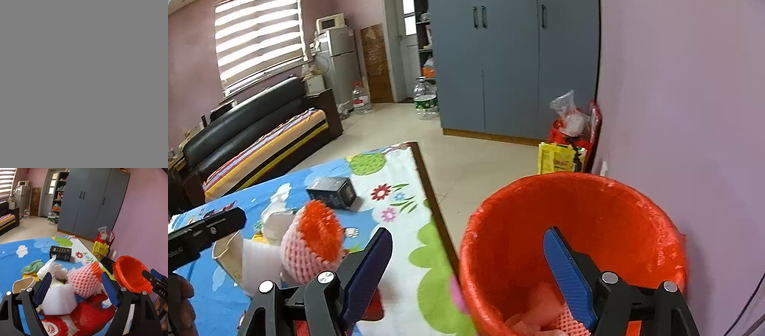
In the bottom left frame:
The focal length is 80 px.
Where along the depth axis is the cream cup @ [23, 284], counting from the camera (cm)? 11.6 centimetres.
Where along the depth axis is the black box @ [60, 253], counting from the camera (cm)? 28.5 centimetres.
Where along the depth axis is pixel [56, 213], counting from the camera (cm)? 206.7 centimetres.
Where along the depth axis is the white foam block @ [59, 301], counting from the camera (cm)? 11.8 centimetres.
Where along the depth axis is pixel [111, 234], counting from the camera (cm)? 146.5 centimetres.
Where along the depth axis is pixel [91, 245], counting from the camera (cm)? 170.8 centimetres.
